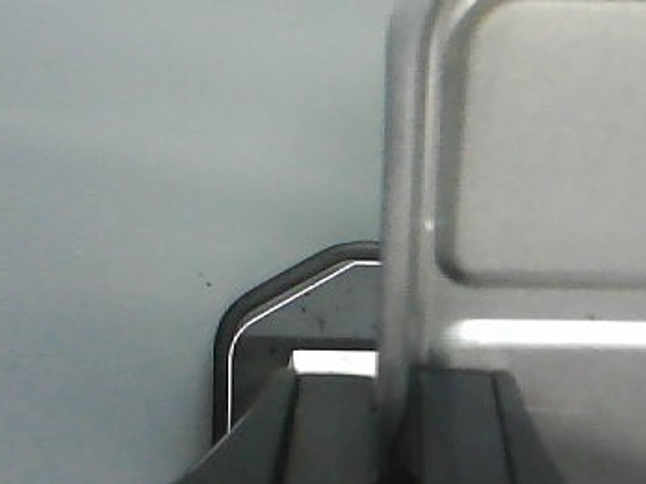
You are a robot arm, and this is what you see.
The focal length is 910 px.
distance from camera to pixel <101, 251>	96 centimetres.
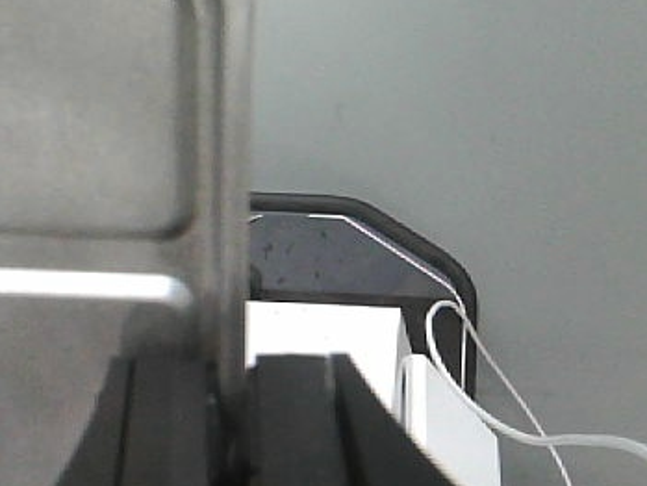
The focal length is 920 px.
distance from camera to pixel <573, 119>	97 centimetres.
